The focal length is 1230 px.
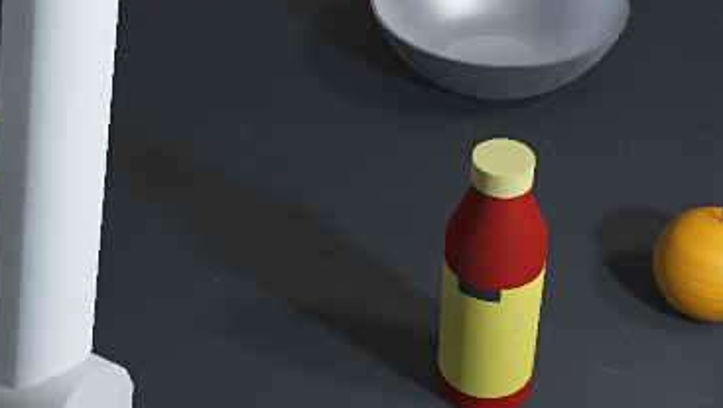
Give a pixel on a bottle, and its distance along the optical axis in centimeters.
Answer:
[491, 284], 60.9 centimeters

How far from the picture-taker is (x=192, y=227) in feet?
2.593

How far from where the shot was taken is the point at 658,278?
71.5cm

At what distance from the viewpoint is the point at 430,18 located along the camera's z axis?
96.2 cm

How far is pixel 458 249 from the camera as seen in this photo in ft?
1.998

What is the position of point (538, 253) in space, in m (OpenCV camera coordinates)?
(0.087, 0.024, 0.608)

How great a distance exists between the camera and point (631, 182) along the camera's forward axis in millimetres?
828

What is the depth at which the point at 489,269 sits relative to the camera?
603mm

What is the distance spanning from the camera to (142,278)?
75.3 centimetres

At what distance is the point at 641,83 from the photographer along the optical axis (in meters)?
0.920
